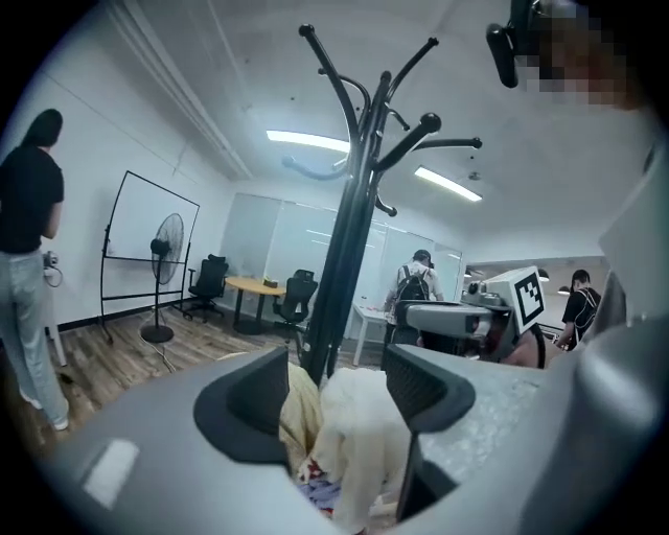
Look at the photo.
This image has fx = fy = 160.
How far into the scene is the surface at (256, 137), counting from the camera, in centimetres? 225 centimetres
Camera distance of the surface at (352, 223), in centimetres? 21 centimetres
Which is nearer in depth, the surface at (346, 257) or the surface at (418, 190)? the surface at (346, 257)
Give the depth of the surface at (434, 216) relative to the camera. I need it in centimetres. 305 centimetres
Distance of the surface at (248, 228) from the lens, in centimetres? 279 centimetres
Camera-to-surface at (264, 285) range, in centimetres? 240 centimetres
